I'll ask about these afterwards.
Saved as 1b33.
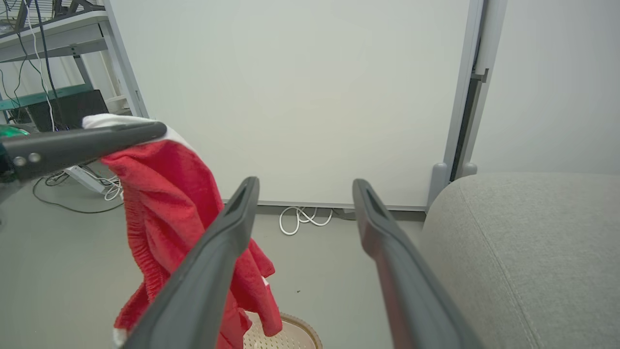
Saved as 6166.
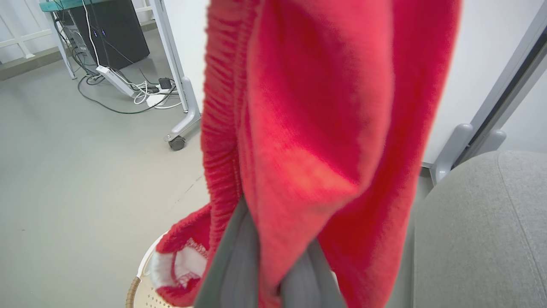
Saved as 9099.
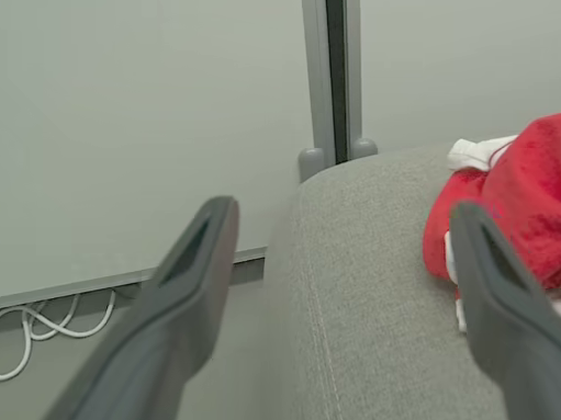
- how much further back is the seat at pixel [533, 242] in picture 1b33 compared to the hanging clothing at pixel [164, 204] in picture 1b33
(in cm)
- Approximately 11.9 cm.
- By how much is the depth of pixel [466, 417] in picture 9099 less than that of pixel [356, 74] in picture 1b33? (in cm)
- 37.5 cm.
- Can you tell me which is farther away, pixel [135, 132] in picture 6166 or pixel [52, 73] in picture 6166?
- Pixel [52, 73] in picture 6166.
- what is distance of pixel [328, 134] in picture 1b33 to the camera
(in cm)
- Approximately 71.9 cm.
